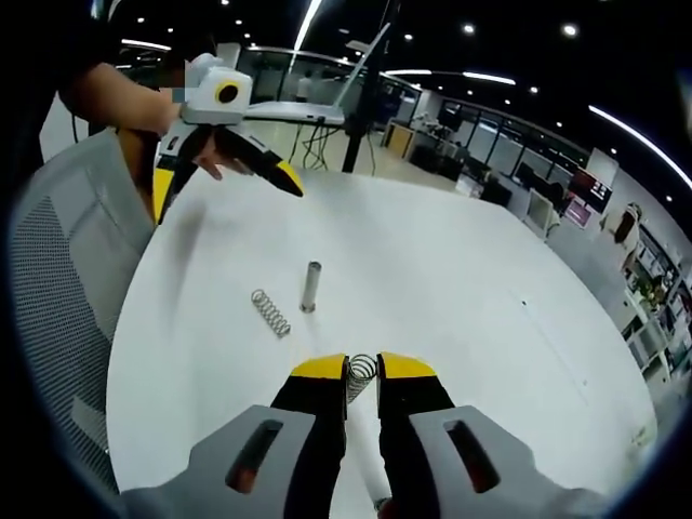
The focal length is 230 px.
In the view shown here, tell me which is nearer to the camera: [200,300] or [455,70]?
[200,300]

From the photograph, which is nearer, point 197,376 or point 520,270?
point 197,376

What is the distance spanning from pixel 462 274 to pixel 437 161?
482.2 centimetres

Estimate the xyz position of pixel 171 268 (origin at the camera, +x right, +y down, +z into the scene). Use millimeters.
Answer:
(-212, 14, 201)

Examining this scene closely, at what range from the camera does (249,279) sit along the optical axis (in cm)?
23.0

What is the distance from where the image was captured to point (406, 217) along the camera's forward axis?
46.2 centimetres

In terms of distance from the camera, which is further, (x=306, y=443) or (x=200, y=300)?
(x=200, y=300)

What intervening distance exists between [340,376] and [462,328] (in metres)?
0.22

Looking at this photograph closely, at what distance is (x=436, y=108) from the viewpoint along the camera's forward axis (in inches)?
193.55

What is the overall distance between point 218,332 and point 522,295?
48.1 centimetres

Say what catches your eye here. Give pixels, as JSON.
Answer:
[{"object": "coil", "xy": [362, 374]}]

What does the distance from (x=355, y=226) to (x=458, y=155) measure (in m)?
5.23

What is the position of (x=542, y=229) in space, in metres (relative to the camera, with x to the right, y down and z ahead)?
(1.913, -0.276, 1.767)

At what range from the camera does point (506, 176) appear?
3876 millimetres

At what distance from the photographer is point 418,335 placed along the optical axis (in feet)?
0.76

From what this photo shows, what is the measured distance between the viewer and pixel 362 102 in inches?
20.80

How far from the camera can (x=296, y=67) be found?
3600 millimetres

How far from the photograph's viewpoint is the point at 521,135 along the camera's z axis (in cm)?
368.3
